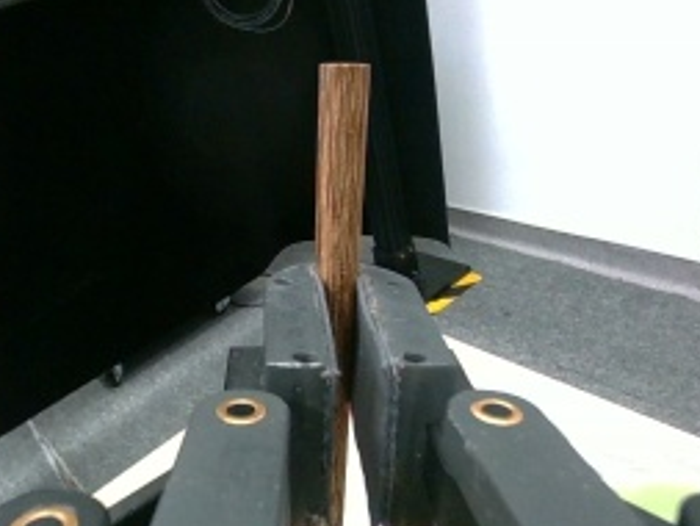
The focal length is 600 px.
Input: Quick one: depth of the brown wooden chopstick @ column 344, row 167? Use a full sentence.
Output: The distance from the camera to the brown wooden chopstick @ column 344, row 167 is 0.09 metres.
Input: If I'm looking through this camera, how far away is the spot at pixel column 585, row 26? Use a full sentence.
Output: Looking through the camera, the spot at pixel column 585, row 26 is about 1.43 metres away.
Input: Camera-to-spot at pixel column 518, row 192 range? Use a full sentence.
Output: The photo places the spot at pixel column 518, row 192 at a depth of 1.81 metres.
